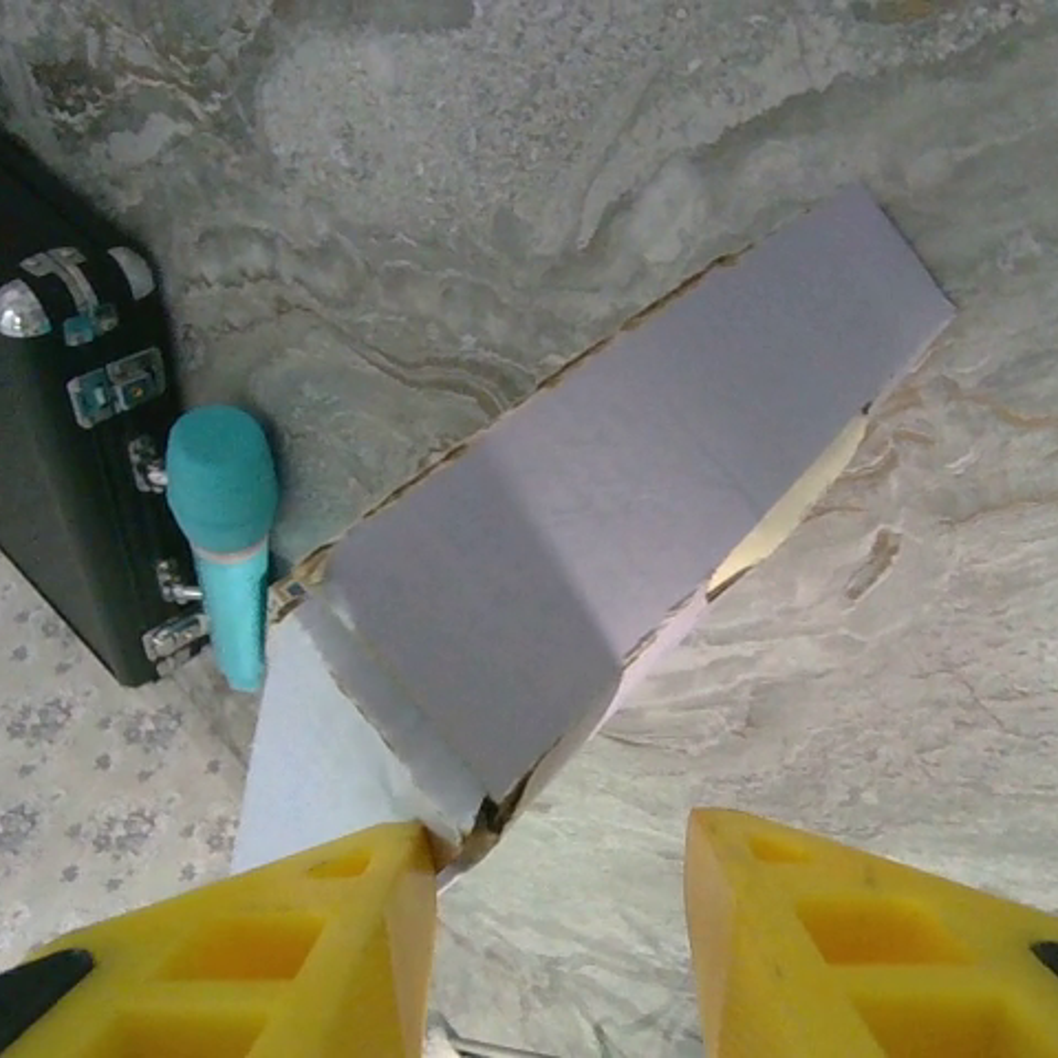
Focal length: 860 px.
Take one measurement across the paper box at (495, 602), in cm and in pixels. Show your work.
True span ≈ 16.0 cm
Edges: (246, 865), (873, 205)
Span in the image = √((873 − 246)² + (865 − 205)²) = 910 px
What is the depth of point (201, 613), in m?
0.519
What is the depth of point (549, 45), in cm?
18.6
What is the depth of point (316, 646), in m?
0.088
